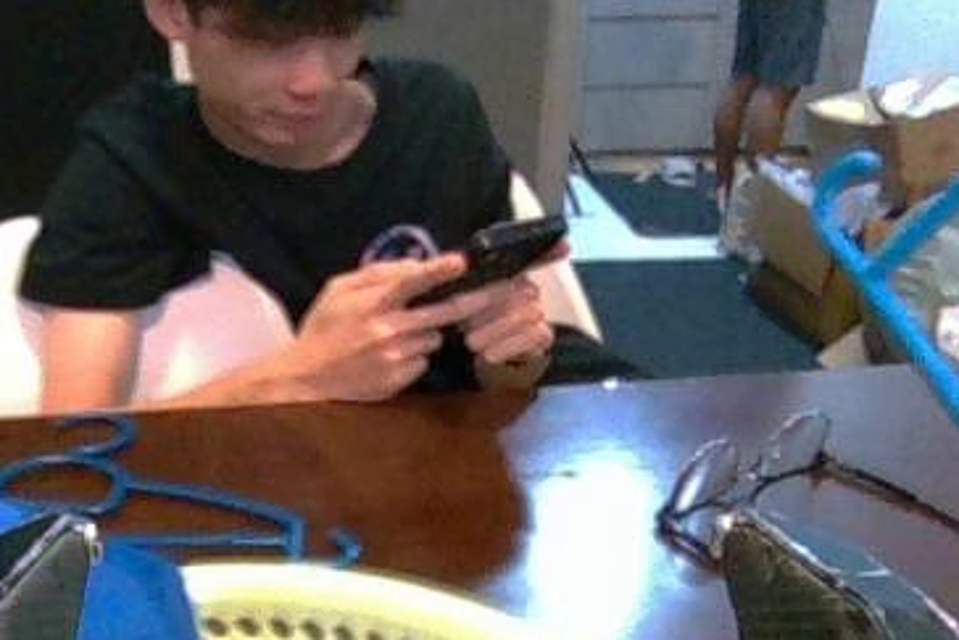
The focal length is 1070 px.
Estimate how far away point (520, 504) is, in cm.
58.1
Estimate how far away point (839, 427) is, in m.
0.63
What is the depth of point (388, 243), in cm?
92.4
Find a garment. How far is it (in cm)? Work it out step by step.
Pixel: (148, 196)
Opposite edges: (42, 214), (510, 177)
Apparent span = √((510 - 42)² + (214 - 177)²) = 469 px
Real span ≈ 40.8 cm
Depth = focal length · real span / apparent span = 1070 · 40.8 / 469 = 93.1 cm
